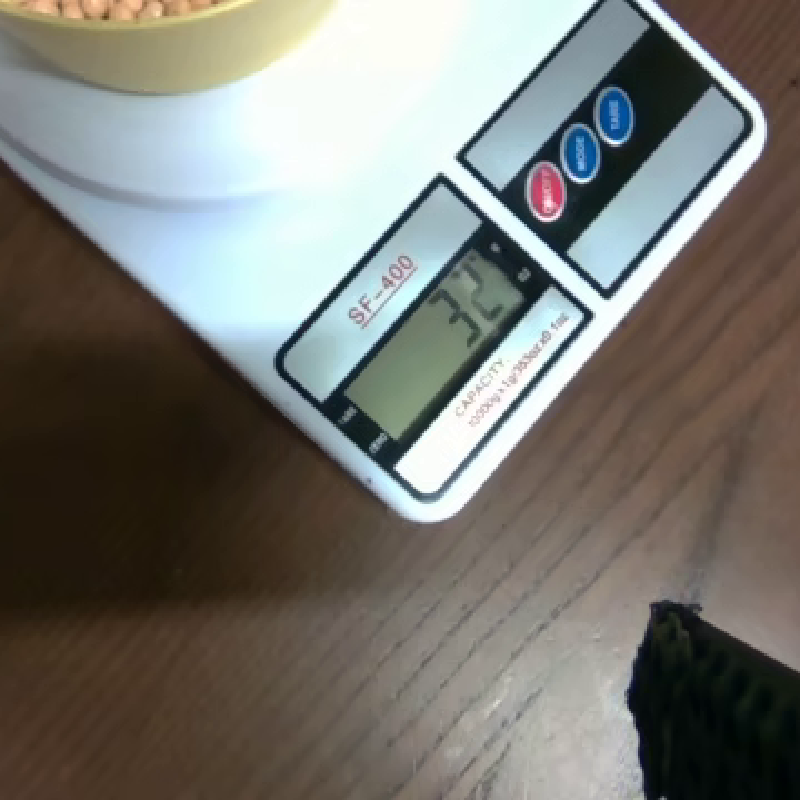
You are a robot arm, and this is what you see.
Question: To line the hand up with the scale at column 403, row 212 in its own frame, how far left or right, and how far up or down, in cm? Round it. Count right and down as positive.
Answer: +3, -3

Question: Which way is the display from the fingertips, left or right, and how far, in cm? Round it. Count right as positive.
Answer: +4

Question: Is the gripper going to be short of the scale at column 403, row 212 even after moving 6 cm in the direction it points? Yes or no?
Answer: yes

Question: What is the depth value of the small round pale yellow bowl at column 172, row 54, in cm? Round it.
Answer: 14

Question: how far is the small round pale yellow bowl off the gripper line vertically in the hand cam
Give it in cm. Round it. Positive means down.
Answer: -7

